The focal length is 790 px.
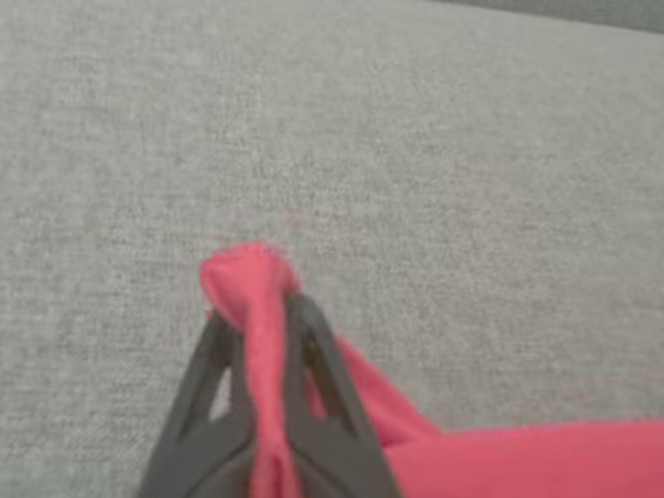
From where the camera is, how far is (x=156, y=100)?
7.70 inches

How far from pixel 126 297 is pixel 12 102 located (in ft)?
0.215

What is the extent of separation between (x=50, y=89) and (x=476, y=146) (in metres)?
0.111

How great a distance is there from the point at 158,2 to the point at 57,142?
0.073 m

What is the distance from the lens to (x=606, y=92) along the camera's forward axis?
0.252 m

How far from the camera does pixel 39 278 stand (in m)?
0.150

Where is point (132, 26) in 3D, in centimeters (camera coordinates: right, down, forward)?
(-5.6, -6.3, 21.7)

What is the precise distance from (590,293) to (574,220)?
2.4 cm

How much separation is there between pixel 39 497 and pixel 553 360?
0.104 metres

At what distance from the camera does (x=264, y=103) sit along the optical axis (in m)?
0.204

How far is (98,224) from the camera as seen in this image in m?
0.162

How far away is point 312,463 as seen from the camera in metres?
0.076

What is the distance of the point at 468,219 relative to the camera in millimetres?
190

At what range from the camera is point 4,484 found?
0.402 ft

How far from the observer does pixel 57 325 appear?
0.144 metres

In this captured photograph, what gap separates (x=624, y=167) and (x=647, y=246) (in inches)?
1.25

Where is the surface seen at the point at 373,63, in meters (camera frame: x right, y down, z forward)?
(0.012, -0.054, 0.232)

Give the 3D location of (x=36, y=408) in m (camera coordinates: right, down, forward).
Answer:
(-0.051, 0.028, 0.132)
